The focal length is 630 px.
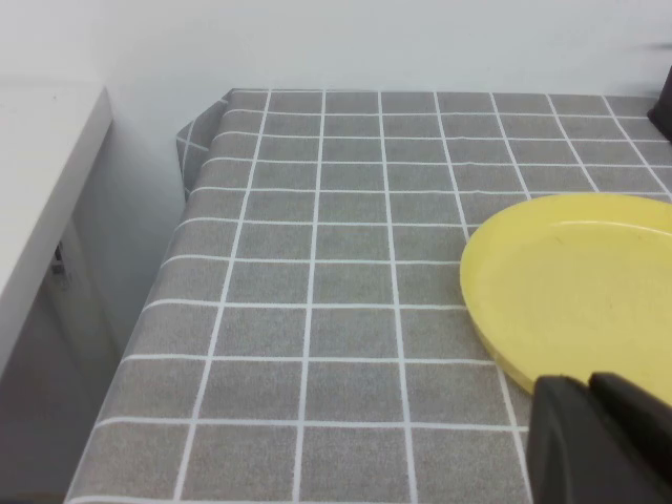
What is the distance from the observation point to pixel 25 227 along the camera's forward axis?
0.418m

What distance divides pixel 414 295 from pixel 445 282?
0.022 m

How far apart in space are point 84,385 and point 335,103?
46.0 centimetres

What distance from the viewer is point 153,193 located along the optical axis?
667mm

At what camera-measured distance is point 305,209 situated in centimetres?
42.5

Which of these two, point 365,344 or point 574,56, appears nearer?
point 365,344

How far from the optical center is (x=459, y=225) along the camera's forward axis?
0.412m

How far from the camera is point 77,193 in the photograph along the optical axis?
0.498 metres

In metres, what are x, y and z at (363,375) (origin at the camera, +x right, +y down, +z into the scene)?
(0.016, 0.057, 0.315)

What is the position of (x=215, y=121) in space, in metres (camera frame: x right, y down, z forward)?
(-0.110, -0.132, 0.600)

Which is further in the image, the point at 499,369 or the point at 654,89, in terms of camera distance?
the point at 654,89

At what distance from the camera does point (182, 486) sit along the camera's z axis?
0.883ft

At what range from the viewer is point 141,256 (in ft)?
2.367

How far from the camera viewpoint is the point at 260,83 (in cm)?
58.3

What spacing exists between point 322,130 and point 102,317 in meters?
0.372

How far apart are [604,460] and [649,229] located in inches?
14.47
